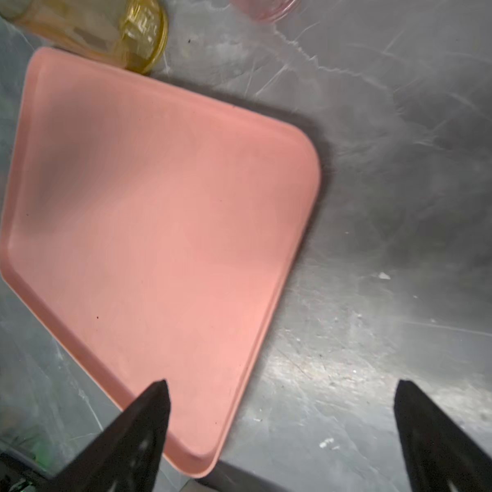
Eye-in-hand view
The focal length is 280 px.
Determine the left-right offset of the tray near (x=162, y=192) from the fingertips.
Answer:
left: 4.0 in
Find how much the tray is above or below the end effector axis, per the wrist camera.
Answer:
up: 0.4 in
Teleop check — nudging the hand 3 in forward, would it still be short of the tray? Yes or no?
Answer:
yes
